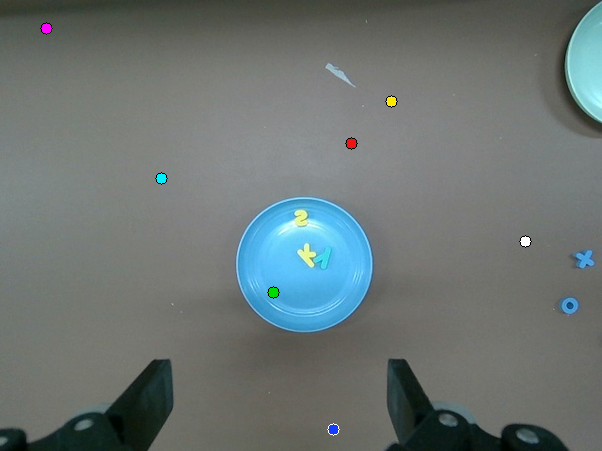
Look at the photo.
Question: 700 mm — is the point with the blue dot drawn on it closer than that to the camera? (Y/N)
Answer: Y

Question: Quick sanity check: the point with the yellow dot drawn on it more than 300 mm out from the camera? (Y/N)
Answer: Y

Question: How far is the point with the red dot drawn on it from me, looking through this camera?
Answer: Approx. 547 mm

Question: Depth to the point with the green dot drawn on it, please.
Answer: Approx. 546 mm

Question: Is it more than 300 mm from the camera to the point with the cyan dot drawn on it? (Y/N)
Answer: Y

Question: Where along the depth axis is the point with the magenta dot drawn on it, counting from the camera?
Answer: Approx. 540 mm

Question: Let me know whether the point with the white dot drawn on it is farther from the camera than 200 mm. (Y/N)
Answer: Y

